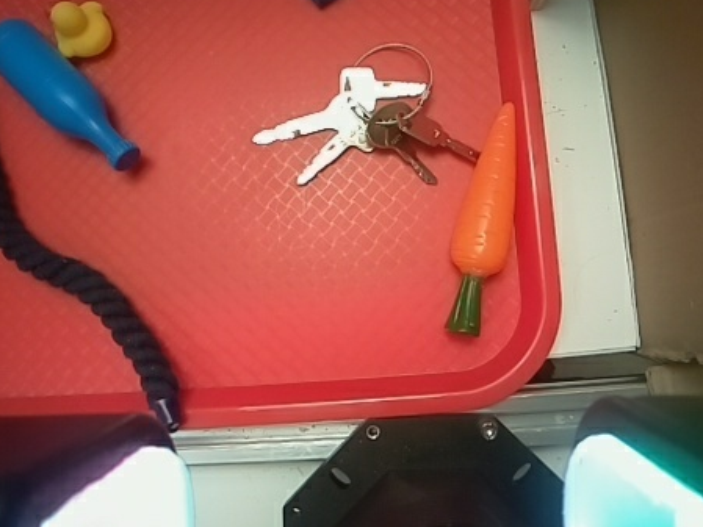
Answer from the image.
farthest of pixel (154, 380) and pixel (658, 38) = pixel (154, 380)
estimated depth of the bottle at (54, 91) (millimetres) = 272
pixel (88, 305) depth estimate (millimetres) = 286
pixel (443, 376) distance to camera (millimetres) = 284
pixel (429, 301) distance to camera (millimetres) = 288
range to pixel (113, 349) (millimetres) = 293
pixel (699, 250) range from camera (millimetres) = 226
